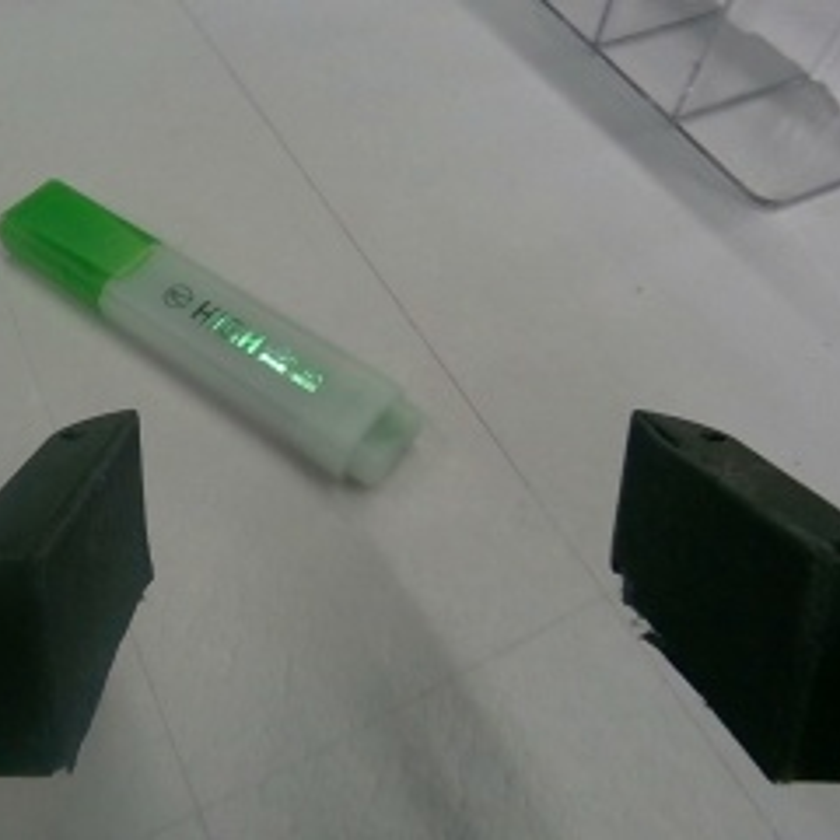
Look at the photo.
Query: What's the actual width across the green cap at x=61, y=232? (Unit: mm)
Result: 22mm
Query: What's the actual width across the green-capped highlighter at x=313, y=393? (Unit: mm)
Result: 24mm
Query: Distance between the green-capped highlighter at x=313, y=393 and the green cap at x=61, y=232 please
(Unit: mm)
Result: 80mm
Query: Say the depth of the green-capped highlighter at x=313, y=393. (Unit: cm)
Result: 16.7cm
